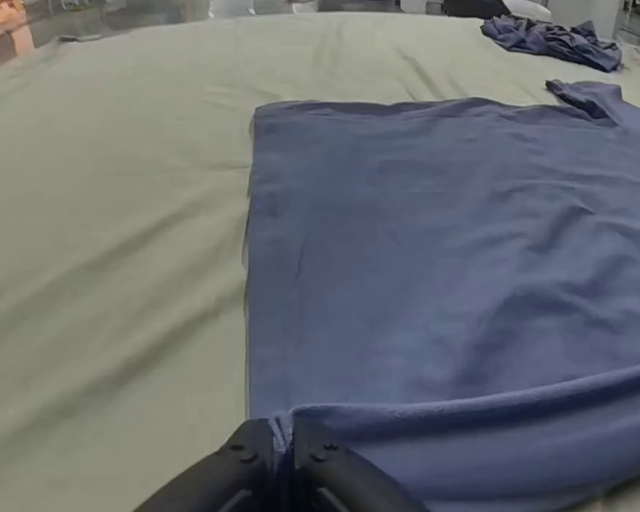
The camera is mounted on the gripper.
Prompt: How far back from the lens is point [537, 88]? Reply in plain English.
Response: Somewhere near 0.589m.

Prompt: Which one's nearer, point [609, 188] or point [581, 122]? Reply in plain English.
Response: Point [609, 188] is closest.

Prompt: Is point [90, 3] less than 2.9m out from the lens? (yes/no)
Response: No.

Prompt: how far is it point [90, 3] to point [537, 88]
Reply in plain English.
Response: It comes to 6.570m.

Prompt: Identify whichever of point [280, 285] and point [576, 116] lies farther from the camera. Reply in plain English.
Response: Point [576, 116].

